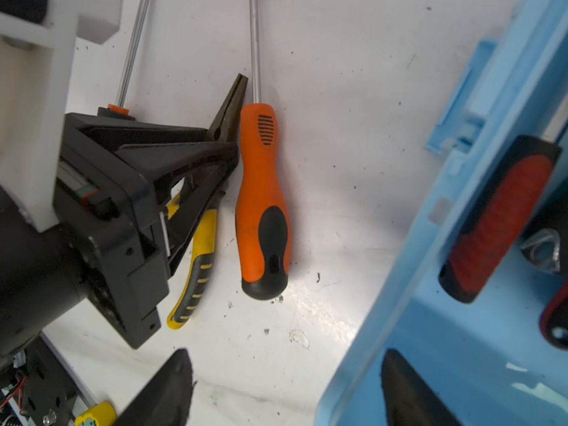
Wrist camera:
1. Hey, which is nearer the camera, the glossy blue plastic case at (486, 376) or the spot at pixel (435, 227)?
The spot at pixel (435, 227) is closest.
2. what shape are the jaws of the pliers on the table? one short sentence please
they're long and narrow, tapering to a point.
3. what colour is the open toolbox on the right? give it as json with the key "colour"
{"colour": "light blue"}
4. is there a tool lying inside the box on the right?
yes, there is
